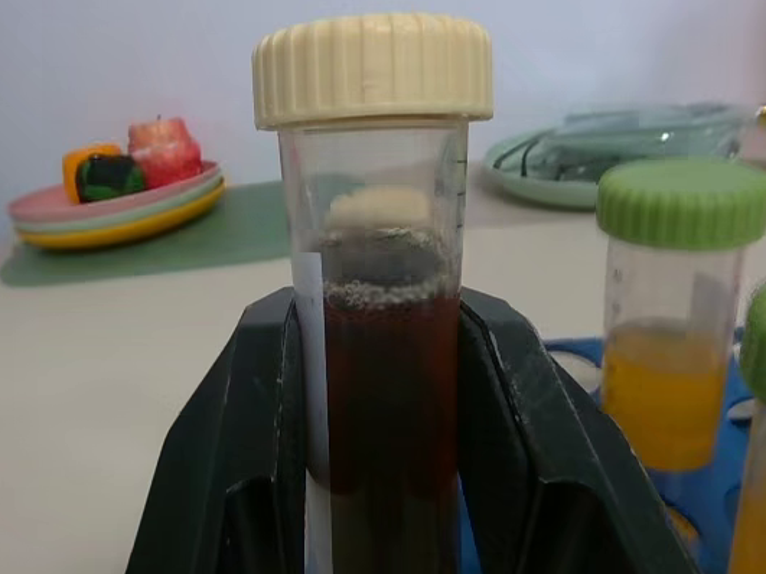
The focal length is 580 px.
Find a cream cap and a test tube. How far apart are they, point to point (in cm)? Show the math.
Cream cap: at (368, 65), depth ≈ 6.9 cm
Test tube: at (680, 219), depth ≈ 12.1 cm
Gap in the image plane ≈ 7.3 cm
Depth gap = 12.1 − 6.9 = 5.2 cm
Straight-line distance = √(gap in the image plane² + depth gap²) = √(7.3² + 5.2²) = 9.0 cm
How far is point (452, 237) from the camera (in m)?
0.078
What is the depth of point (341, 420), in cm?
8.1
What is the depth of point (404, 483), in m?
0.080
